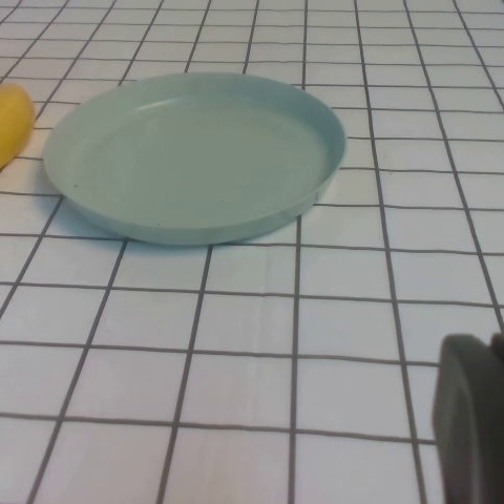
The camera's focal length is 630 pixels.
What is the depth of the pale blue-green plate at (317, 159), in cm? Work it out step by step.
Physical span ≈ 18.7 cm
Edges: (43, 159), (341, 159)
Apparent span = 341 - 43 = 298 px
Depth = focal length × physical span / apparent span = 630 × 18.7 / 298 = 39.5 cm
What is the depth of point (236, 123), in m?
0.457
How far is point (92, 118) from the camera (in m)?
0.446
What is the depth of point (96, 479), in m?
0.254
